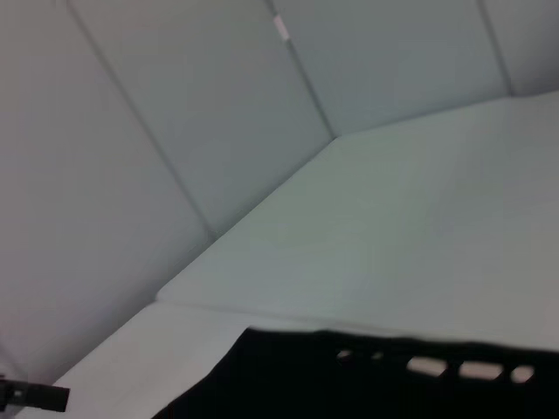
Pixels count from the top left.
(1) Can you tell me which is farther away, the surface at [30, 19] or the surface at [233, 385]?
Solution: surface at [30, 19]
(2) how far apart the surface at [376, 186] and the surface at [393, 326]
In centimetres, please. No need to be exact. Digits only.
Solution: 37
(3) Need the closer of the surface at [393, 326] and the surface at [376, 186] to the camera.
Solution: surface at [393, 326]
(4) Measured from the camera, is the surface at [279, 141] farther than the surface at [240, 347]?
Solution: Yes.
(5) How far from the surface at [279, 141] is the surface at [233, 385]? In centimetres, please. No need to be exact. Digits only.
Solution: 65
